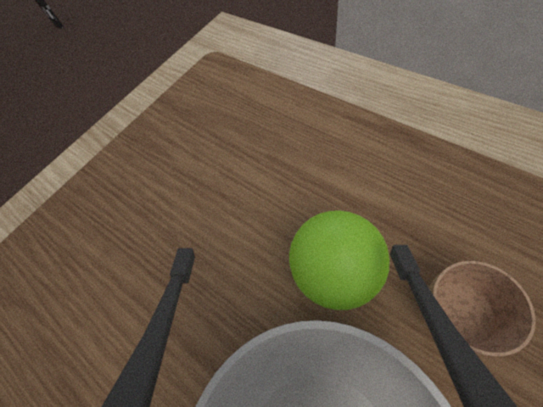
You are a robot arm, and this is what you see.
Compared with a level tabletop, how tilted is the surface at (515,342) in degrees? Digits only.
87

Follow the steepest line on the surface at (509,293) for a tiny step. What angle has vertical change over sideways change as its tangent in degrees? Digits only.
85

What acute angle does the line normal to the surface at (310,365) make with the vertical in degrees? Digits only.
44

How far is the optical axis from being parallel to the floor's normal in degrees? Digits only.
28

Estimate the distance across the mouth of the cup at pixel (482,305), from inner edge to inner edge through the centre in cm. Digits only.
4.3

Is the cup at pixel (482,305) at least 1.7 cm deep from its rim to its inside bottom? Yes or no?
yes

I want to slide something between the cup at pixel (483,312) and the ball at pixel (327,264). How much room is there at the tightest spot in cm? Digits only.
2.3

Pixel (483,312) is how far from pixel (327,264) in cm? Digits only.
10.1

